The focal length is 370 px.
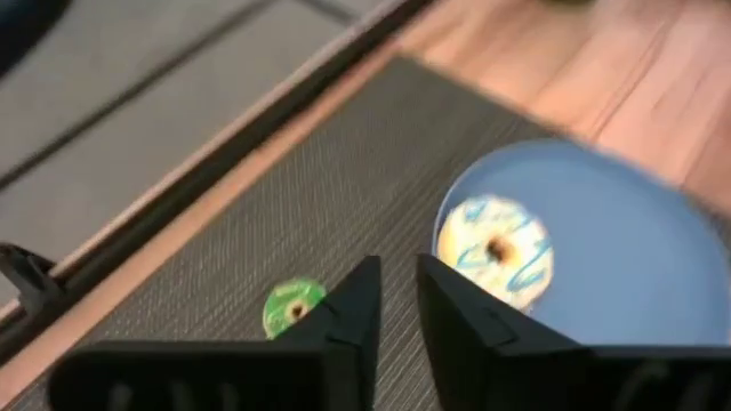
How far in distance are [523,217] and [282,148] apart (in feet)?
0.73

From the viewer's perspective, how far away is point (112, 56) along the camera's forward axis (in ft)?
1.59

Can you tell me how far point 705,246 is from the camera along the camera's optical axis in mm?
252

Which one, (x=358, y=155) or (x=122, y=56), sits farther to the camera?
(x=122, y=56)

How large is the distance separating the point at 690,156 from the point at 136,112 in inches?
22.32

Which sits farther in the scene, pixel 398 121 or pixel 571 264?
pixel 398 121

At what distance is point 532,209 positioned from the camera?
0.985 feet

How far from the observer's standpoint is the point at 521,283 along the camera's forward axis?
0.24m

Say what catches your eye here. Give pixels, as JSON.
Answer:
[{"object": "tiny green ring donut", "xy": [294, 308]}]

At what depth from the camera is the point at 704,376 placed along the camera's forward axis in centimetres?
3.5

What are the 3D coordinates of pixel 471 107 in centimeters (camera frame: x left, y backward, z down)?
(-10.1, -36.3, -10.0)

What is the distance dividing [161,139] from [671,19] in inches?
22.51

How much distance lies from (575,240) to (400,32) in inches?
11.49

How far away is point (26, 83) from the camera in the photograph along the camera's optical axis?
0.47m

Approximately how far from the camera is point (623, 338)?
0.25 metres

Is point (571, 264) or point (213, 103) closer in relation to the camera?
point (571, 264)

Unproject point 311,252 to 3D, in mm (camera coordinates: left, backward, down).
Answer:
(47, -305, 36)

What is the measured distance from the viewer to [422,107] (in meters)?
0.37
